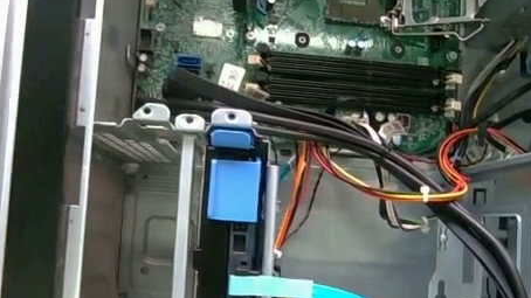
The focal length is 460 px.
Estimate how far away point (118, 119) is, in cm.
31.0
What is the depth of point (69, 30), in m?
0.181
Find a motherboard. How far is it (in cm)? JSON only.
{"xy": [325, 11], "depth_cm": 35.4}
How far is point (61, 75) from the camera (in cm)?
18.0
